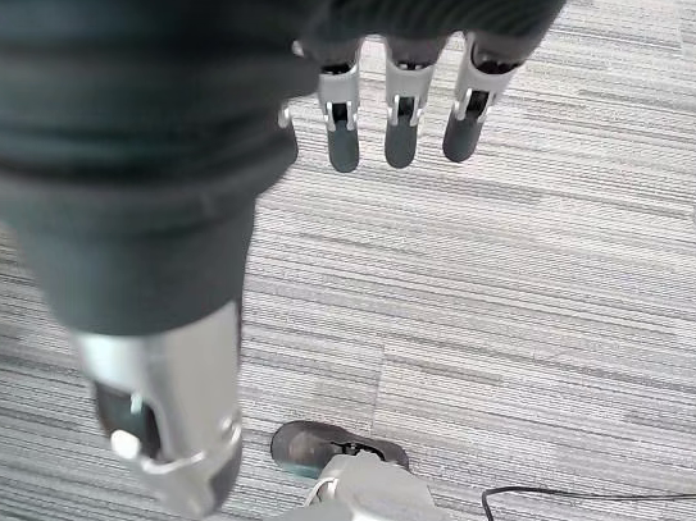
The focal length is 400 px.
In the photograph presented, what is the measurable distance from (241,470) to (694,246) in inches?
25.87

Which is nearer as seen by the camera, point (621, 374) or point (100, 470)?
point (100, 470)

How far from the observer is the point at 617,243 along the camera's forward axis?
1.872ft

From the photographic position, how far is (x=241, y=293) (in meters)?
0.07

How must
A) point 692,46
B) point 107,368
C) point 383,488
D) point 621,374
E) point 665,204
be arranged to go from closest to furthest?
point 107,368 → point 383,488 → point 621,374 → point 665,204 → point 692,46

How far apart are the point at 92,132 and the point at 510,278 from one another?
0.56 meters

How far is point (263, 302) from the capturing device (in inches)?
20.88

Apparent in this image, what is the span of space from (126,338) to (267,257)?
0.50 m

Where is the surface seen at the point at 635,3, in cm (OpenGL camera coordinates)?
(47.0, 42.3, -70.1)

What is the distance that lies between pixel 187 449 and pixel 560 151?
66.6 centimetres

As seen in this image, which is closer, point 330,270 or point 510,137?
point 330,270

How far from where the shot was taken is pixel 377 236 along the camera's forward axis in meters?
0.57

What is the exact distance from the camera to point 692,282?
558mm

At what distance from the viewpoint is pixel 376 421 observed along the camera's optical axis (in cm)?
48.9

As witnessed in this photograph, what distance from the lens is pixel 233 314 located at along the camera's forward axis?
6.9 centimetres

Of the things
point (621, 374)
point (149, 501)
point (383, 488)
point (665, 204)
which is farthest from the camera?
point (665, 204)

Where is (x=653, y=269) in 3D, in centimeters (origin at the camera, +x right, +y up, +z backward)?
(40.3, -1.3, -56.1)

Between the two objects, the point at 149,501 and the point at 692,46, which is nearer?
the point at 149,501

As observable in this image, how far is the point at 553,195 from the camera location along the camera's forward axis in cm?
59.2

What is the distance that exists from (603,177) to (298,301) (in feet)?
1.53

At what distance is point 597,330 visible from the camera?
1.750ft

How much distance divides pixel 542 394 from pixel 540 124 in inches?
15.29

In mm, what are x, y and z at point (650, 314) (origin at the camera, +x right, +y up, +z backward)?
(388, -70, -543)
